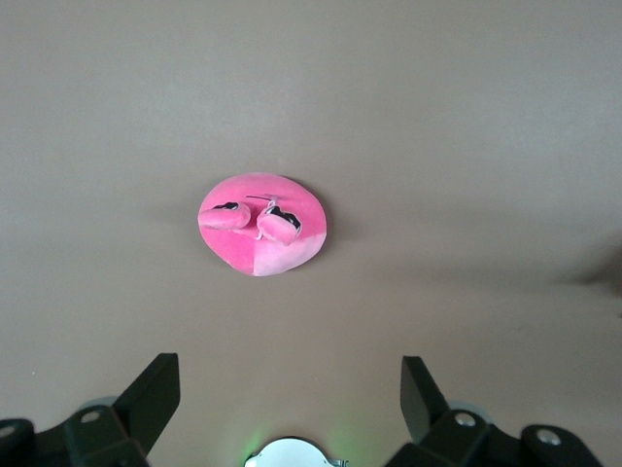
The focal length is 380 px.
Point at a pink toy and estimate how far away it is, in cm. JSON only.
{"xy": [260, 223], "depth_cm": 44.2}
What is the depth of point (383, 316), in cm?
63.2
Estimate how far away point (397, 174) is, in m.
0.583
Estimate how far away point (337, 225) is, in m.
0.608
